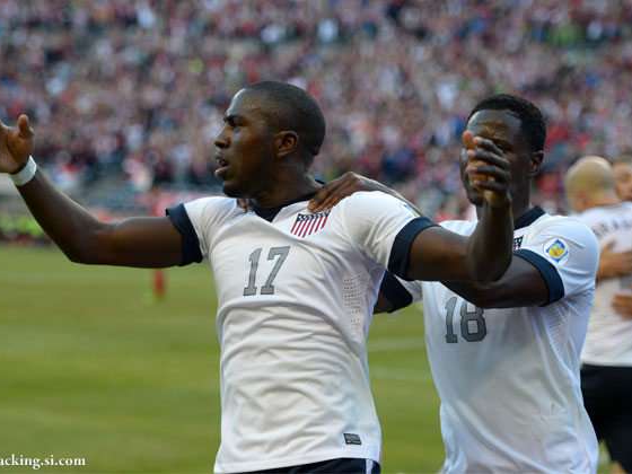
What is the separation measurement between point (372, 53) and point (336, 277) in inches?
2519

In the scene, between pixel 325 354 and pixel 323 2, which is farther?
pixel 323 2

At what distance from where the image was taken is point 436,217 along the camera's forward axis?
53787 millimetres

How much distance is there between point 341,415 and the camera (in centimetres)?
734

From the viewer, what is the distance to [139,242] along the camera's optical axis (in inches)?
321

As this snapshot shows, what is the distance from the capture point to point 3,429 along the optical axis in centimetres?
1881

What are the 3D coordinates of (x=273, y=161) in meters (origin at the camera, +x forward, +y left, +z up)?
(7.84, 0.13, 0.24)

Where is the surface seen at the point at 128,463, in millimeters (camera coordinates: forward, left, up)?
(16669, 1264, -1523)

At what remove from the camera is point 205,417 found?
66.1 feet

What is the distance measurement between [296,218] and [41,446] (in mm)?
10149

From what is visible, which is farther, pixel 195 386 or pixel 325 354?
pixel 195 386

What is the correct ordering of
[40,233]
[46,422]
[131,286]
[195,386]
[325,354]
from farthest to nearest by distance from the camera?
[40,233], [131,286], [195,386], [46,422], [325,354]

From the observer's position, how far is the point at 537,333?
793 cm

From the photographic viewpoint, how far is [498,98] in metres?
8.31

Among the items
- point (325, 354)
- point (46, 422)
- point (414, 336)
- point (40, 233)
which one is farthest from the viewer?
point (40, 233)

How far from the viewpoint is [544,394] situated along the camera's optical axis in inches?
311

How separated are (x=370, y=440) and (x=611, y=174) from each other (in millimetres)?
6522

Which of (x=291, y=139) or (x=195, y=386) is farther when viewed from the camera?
(x=195, y=386)

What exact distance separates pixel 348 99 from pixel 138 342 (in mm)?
40100

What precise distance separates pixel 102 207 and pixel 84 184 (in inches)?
132

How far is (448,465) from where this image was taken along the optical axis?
331 inches

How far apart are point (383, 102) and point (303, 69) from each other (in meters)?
7.64

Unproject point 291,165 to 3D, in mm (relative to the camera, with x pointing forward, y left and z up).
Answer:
(7937, 78, 230)
